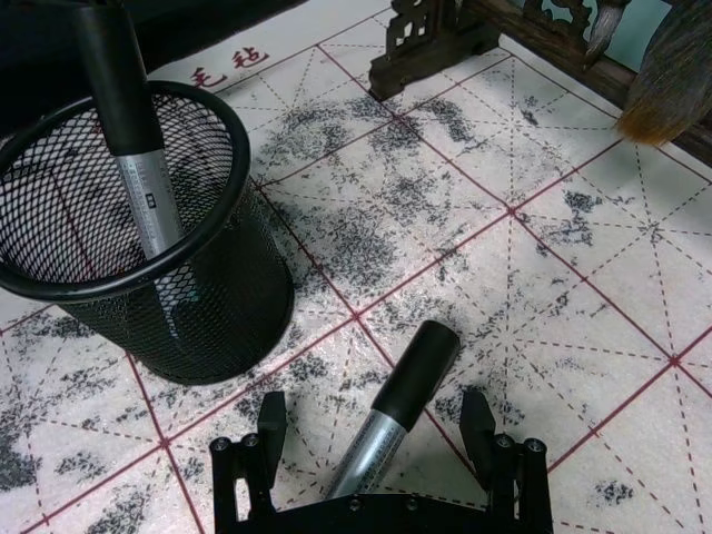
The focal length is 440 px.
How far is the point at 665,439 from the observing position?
173 mm

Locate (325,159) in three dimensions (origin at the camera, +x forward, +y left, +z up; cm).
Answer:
(26.4, 1.7, 6.5)

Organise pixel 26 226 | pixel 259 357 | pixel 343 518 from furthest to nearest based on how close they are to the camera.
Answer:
pixel 259 357 → pixel 26 226 → pixel 343 518

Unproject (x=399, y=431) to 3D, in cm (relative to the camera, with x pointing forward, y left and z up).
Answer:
(17.2, -1.8, -6.5)

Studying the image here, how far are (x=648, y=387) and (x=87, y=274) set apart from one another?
24.7 centimetres

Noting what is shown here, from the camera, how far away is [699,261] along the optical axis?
21.1cm

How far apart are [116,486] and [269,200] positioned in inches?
6.13

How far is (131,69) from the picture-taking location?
133 mm

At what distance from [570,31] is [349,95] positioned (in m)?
0.136

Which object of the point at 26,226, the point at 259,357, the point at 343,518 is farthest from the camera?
the point at 259,357

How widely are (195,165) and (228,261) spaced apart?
7.0cm

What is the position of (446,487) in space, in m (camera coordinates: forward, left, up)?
(0.172, -0.037, -0.087)

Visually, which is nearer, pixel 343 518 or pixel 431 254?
pixel 343 518

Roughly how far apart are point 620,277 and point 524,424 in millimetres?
88

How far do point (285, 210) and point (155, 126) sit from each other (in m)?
0.106

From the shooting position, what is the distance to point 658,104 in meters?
0.158

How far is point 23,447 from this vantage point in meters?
0.189

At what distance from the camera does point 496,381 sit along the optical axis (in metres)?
0.190

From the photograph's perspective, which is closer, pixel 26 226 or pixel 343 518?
pixel 343 518

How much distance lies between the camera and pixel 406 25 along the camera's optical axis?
0.846ft

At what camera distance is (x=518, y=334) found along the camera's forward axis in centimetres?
20.0

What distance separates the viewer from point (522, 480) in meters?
0.128

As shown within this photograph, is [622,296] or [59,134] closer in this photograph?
[59,134]
